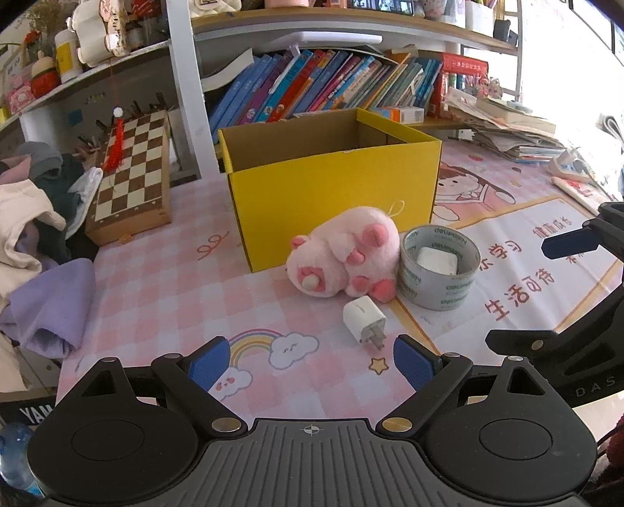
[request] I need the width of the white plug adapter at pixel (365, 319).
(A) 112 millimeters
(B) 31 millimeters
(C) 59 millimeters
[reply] (B) 31 millimeters
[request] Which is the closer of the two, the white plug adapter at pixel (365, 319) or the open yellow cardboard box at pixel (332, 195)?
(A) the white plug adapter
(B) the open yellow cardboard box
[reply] (A) the white plug adapter
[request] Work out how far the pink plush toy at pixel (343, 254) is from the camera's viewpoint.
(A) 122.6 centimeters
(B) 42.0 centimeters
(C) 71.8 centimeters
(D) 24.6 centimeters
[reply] (D) 24.6 centimeters
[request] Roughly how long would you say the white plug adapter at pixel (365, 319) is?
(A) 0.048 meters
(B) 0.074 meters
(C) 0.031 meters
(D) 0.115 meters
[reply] (A) 0.048 meters
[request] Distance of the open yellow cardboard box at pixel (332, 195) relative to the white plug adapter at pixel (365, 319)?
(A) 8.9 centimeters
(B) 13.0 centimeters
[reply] (B) 13.0 centimeters
